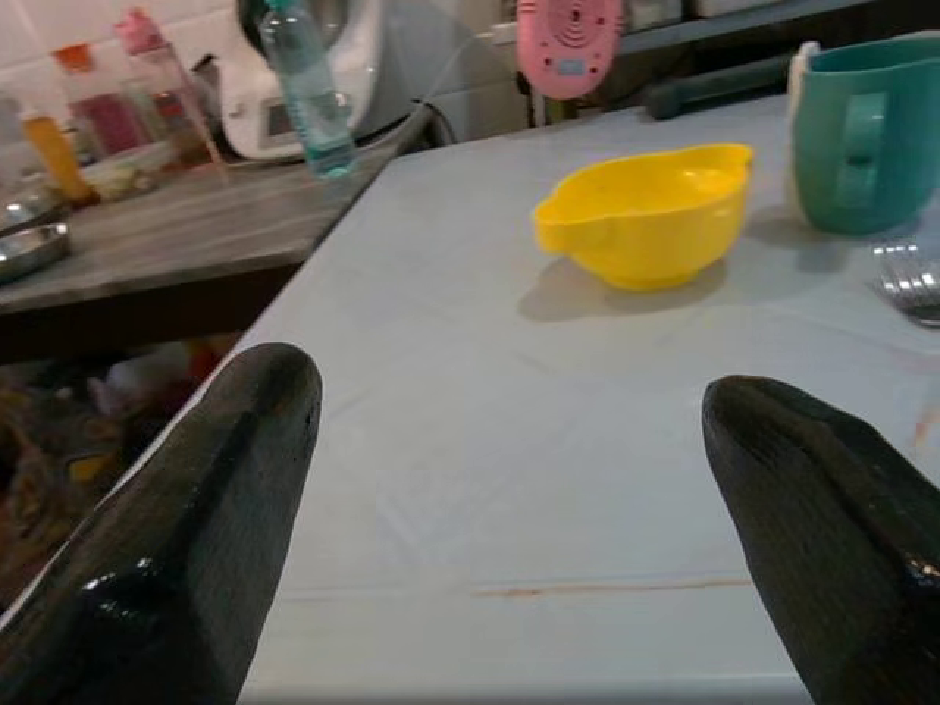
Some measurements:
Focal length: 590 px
the yellow bowl at (646, 221) - width: 107 mm.
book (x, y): Book not visible.
